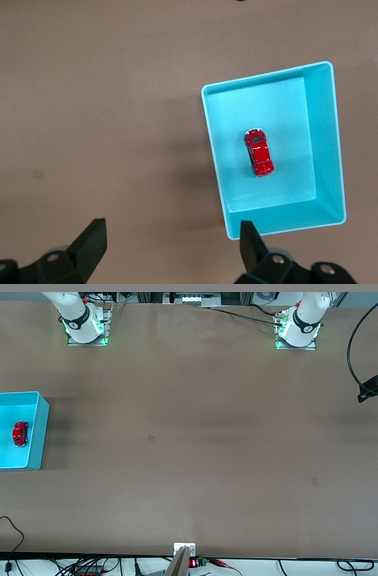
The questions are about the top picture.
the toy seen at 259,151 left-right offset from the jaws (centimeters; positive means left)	-16.6
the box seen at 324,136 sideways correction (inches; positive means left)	-11.5
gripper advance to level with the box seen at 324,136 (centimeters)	31.0
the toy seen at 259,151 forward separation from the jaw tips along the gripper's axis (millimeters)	339
